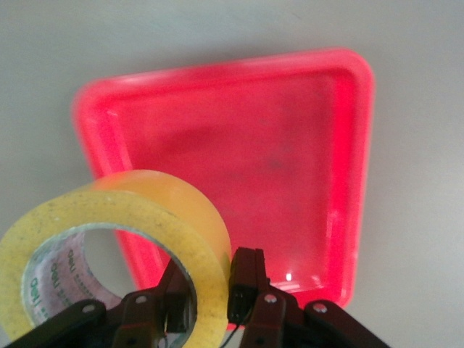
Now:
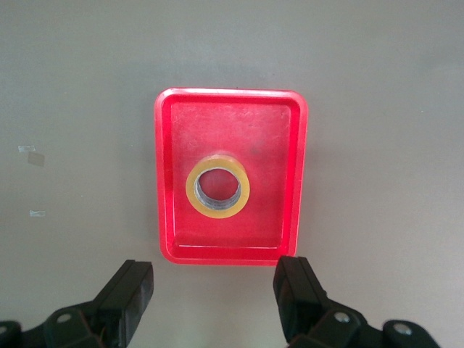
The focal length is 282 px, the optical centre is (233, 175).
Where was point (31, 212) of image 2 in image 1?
out of view
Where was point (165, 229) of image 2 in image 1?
hidden
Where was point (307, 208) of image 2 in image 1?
[366, 233]
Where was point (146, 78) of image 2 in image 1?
[43, 64]
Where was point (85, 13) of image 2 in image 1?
out of view
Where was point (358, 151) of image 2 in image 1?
[453, 136]
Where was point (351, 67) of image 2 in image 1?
out of view
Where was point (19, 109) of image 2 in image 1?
out of view
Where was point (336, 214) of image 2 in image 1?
[410, 235]
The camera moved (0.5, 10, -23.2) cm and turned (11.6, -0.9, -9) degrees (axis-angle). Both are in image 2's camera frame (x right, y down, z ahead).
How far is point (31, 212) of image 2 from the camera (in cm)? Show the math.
Match in image 1: out of view, so can't triangulate
Depth by eye ≈ 55.7 cm
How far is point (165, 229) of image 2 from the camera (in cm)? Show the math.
Match in image 1: hidden, so can't triangulate
Depth by eye ≈ 53.8 cm
